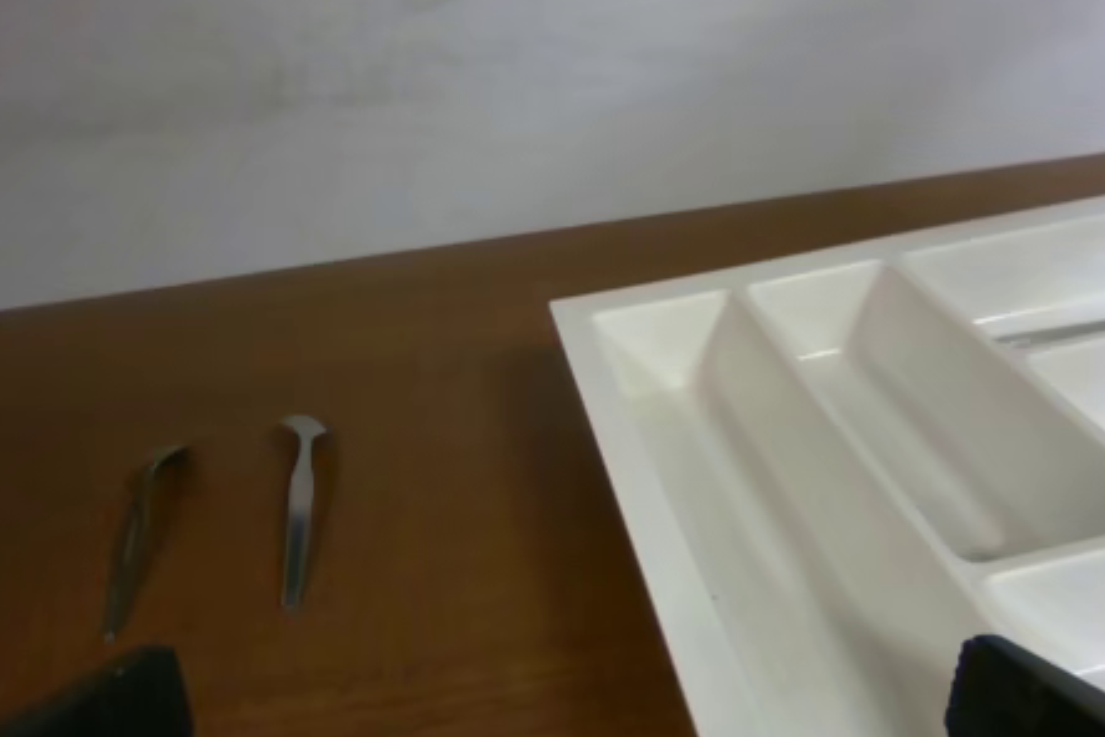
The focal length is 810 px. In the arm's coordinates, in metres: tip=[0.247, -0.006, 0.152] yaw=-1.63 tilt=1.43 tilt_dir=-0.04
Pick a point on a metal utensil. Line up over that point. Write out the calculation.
Metal utensil: at (299, 509)
Going straight down, the gripper lands: below the picture
Error right in the picture ≈ -0.146 m
Error up in the picture ≈ 0.220 m
Picture right, in the arm's axes = (cos(yaw), sin(yaw)) = (cos(-1.63), sin(-1.63)) = (-0.059, -0.998)
Picture up, in the arm's axes = (-sin(yaw), cos(yaw)) = (0.998, -0.059)
Move = error right × picture right + error up × picture up = -0.146 × (-0.059, -0.998) + 0.220 × (0.998, -0.059) = (0.228, 0.133) m
Target = tip + move = (0.247, -0.006) + (0.228, 0.133) = (0.475, 0.127) m
Length of the move = √(0.228² + 0.133²) = 0.264 m
Already lined up (within 0.02 m)? 0.264 ≥ 0.02, so no
